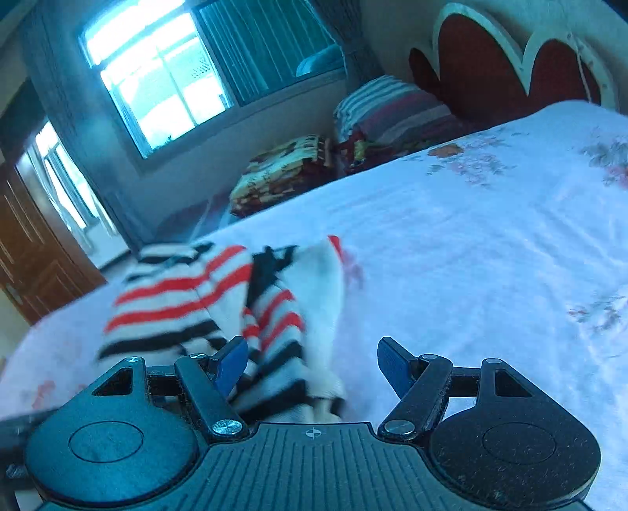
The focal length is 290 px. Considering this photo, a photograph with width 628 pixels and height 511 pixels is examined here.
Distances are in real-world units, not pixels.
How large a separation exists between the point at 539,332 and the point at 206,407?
0.704 feet

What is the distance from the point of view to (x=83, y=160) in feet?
4.84

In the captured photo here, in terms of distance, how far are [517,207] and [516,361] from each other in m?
0.20

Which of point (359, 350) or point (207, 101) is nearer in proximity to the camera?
point (359, 350)

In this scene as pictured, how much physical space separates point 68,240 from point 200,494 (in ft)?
10.21

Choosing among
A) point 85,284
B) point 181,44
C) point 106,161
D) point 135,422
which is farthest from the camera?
point 85,284

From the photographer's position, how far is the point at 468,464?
0.135 ft

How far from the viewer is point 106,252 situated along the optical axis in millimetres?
3556

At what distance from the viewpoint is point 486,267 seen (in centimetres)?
23.0

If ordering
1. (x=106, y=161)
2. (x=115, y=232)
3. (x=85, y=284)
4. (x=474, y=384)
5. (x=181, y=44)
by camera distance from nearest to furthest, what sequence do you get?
1. (x=474, y=384)
2. (x=181, y=44)
3. (x=106, y=161)
4. (x=85, y=284)
5. (x=115, y=232)

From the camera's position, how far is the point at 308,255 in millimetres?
335

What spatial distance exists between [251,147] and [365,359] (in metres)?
1.84

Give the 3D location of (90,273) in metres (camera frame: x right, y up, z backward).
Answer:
(-2.179, -0.018, -2.267)

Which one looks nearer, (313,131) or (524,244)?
(524,244)

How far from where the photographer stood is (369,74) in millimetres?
1517

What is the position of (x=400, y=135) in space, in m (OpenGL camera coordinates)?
(0.368, 0.581, -1.120)

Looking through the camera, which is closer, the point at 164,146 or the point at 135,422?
the point at 135,422

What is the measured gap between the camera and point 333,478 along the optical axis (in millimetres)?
43

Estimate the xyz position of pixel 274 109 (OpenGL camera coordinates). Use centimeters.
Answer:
(-24.7, 103.6, -165.8)

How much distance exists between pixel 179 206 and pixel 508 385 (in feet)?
7.19

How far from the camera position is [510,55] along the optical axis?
661mm

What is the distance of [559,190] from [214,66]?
2.12m

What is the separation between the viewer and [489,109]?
0.98m
